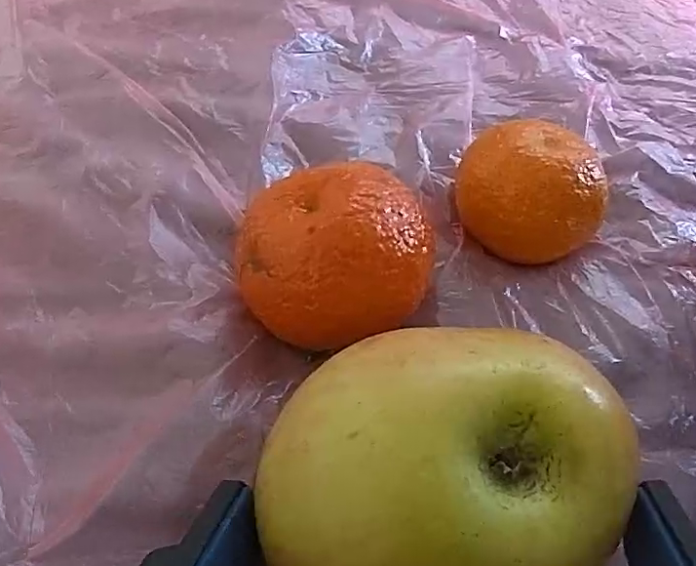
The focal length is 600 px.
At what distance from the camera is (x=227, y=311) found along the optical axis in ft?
0.48

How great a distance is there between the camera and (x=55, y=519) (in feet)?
0.34

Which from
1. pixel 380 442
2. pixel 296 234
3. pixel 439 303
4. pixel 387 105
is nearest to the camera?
pixel 380 442

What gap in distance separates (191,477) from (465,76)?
16.4 cm

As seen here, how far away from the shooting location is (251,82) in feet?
0.62

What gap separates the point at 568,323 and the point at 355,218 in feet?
0.22

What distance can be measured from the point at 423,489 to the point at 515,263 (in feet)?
0.31

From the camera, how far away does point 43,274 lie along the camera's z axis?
5.64 inches

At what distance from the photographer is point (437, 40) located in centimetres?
21.9

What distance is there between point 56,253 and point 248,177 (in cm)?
5.8

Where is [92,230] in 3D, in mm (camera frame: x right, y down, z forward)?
(-70, -15, 152)

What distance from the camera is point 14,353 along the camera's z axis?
0.424ft

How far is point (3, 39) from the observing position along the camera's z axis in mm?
209

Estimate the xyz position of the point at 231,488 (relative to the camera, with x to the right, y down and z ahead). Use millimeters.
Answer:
(-22, 37, 105)

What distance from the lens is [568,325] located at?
153 mm

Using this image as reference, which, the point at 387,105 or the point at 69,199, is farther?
the point at 387,105

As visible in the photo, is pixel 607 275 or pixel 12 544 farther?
pixel 607 275
